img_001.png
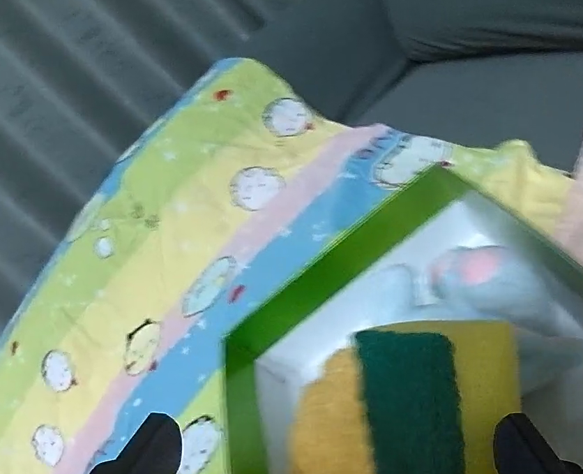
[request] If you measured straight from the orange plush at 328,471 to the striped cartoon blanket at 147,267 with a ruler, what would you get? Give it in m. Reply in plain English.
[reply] The orange plush at 328,471 and the striped cartoon blanket at 147,267 are 0.534 m apart.
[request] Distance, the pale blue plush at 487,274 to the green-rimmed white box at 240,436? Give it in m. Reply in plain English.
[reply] A string stretched from the pale blue plush at 487,274 to the green-rimmed white box at 240,436 would measure 0.166 m.
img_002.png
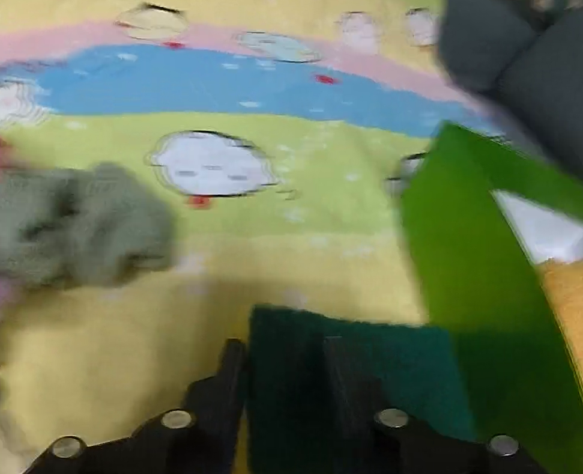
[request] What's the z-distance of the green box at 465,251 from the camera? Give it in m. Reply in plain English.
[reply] The distance from the camera to the green box at 465,251 is 0.158 m.
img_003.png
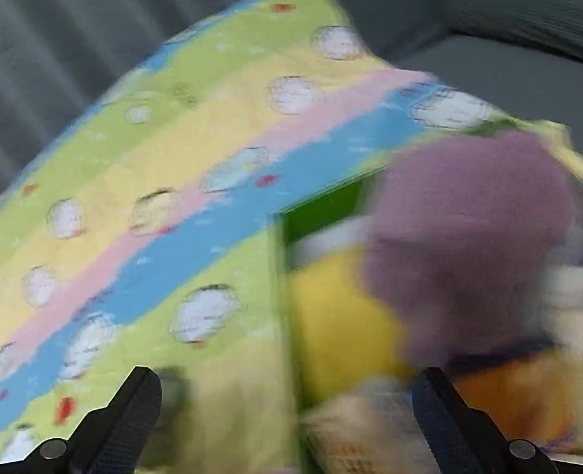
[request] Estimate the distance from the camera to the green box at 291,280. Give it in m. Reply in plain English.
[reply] The green box at 291,280 lies at roughly 0.227 m from the camera.
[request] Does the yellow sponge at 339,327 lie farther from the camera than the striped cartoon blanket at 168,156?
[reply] Nope.
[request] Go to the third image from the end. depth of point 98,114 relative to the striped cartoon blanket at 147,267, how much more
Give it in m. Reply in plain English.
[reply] Relative to the striped cartoon blanket at 147,267, point 98,114 is further back by 0.338 m.
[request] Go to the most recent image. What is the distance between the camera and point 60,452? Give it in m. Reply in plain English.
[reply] The z-distance from the camera to point 60,452 is 0.062 m.
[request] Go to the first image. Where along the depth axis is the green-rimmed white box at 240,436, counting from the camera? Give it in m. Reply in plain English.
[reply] The green-rimmed white box at 240,436 lies at roughly 0.235 m from the camera.
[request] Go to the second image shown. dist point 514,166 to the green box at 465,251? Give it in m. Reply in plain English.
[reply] Going straight from point 514,166 to the green box at 465,251 covers 0.104 m.
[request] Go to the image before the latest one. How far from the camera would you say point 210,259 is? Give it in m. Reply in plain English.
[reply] The depth of point 210,259 is 0.177 m.
